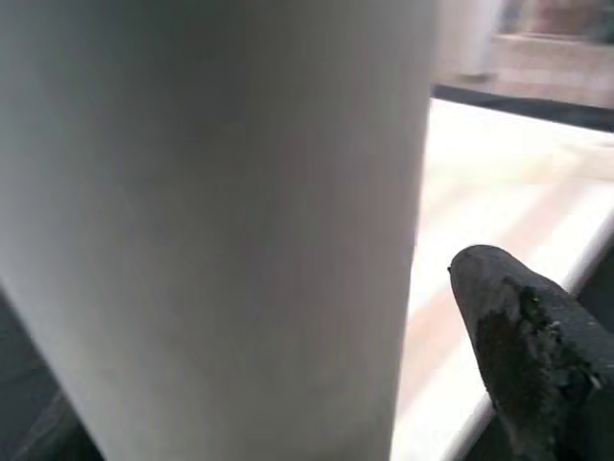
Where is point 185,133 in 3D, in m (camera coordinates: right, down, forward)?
(-0.014, -0.011, 0.046)

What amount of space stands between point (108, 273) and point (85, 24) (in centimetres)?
2.9

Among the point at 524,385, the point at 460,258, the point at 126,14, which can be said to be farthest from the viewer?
the point at 460,258

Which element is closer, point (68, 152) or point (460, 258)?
point (68, 152)

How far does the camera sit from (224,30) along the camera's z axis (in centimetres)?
4.2

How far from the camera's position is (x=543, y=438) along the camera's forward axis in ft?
0.196

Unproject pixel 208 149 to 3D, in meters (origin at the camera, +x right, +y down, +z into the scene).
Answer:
(-0.012, -0.009, 0.047)

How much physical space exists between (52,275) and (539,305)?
7.5cm

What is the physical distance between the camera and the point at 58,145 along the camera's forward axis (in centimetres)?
4.4

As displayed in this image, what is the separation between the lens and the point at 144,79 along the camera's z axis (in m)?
0.042

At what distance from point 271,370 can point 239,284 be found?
0.058 feet

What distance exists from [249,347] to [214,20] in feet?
0.147

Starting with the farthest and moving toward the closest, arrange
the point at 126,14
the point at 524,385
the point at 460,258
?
the point at 460,258 → the point at 524,385 → the point at 126,14

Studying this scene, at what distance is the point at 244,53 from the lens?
0.043 metres

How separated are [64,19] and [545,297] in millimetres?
76

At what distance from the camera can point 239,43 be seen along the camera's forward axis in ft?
0.139

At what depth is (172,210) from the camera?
0.050 meters

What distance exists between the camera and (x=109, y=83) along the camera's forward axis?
42 mm

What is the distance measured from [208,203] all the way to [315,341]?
0.029 meters

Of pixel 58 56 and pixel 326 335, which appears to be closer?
pixel 58 56

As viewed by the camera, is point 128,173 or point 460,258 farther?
point 460,258

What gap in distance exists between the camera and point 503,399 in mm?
68

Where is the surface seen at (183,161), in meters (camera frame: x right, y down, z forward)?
(-0.015, -0.008, 0.047)
